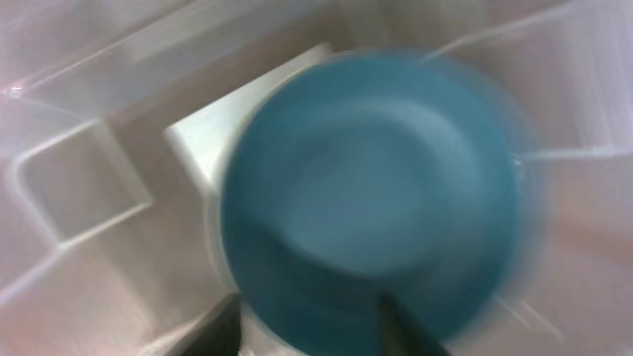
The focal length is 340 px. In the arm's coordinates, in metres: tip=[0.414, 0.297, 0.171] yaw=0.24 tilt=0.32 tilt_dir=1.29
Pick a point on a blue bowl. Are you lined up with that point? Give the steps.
Blue bowl: pixel (370, 209)
Spot straight below the gripper: (267, 203)
Error right in the image ≈ 0.081 m
Error up in the image ≈ -0.009 m
Image right, in the arm's axes = (cos(yaw), sin(yaw)) = (cos(0.24), sin(0.24)) = (0.971, 0.238)
Image up, in the arm's axes = (-sin(yaw), cos(yaw)) = (-0.238, 0.971)
Move = error right · image right + error up · image up = 0.081 · (0.971, 0.238) + (-0.009) · (-0.238, 0.971) = (0.081, 0.011) m
New position = tip + move = (0.414, 0.297) + (0.081, 0.011) = (0.495, 0.308) m
Distance to move = √(0.081² + 0.011²) = 0.082 m
Lined up (within 0.02 m)? 0.082 ≥ 0.02, so no
